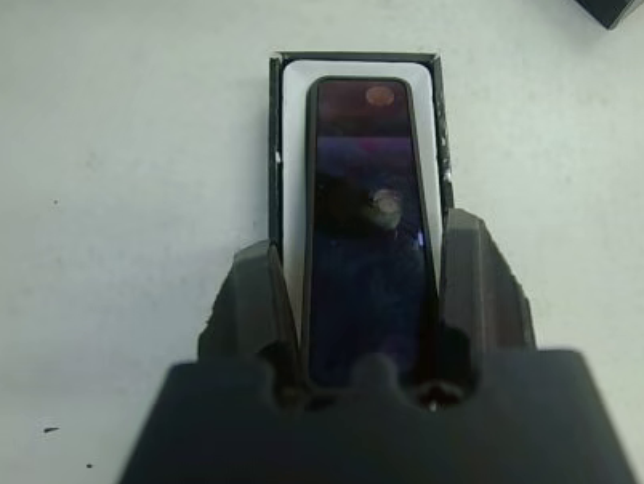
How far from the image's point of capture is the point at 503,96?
156mm

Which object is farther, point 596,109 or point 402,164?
point 596,109

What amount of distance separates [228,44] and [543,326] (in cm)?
13.6

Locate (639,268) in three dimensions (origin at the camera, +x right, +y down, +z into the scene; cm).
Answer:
(10.2, 0.8, 14.1)

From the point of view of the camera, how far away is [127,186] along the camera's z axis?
0.500ft

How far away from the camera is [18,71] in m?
0.162

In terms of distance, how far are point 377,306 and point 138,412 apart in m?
0.076

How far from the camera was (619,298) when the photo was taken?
0.455 ft

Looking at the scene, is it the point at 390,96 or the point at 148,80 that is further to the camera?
the point at 148,80

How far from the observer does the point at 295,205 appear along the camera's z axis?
126 millimetres

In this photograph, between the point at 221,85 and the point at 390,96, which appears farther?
the point at 221,85

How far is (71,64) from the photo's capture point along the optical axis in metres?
0.162

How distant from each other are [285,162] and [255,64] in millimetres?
49

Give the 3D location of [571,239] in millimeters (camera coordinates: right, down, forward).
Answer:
(80, -1, 143)

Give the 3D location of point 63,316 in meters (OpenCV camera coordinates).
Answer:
(-0.072, 0.021, 0.144)

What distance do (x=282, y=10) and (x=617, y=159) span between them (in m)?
0.124

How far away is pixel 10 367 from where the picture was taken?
14.1 cm

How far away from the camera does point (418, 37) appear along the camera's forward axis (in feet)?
0.532

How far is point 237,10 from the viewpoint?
166 millimetres

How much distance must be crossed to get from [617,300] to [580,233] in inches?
0.94

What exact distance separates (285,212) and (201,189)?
0.038 metres
